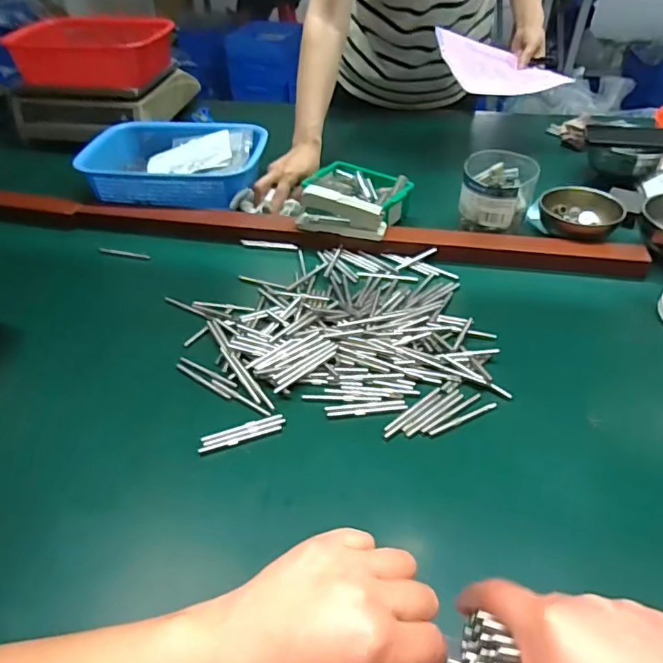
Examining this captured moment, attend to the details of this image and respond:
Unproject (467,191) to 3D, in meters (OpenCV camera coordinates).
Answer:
(0.191, -0.197, 0.749)

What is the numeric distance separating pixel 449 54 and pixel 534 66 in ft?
0.784

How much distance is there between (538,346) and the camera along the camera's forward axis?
68.8 centimetres

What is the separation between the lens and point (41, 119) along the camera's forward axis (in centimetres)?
99.3

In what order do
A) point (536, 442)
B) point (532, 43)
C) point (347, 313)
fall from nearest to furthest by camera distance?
point (536, 442)
point (347, 313)
point (532, 43)

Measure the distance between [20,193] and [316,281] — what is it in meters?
0.984

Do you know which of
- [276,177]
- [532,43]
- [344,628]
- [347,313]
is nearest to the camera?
[344,628]

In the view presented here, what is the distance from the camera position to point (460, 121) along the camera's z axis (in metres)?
1.265

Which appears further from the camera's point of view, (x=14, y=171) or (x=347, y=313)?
(x=14, y=171)

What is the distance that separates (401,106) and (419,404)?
0.888 metres

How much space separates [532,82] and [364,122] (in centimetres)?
37.7

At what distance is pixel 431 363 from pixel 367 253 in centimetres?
23.6

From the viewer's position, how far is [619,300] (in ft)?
2.227

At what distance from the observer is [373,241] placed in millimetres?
730

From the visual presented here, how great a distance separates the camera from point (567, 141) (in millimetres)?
1047

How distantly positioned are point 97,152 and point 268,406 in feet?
1.907

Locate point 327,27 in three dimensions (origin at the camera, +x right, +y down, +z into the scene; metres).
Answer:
(-0.007, -0.497, 0.868)

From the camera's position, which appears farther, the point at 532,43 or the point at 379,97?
the point at 379,97

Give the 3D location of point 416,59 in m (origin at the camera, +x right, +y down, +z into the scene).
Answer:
(0.171, -0.549, 1.075)

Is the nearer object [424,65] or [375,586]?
[375,586]

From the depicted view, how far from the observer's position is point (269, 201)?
808 millimetres

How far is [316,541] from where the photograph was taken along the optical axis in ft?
0.870

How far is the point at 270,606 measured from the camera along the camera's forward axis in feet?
0.793
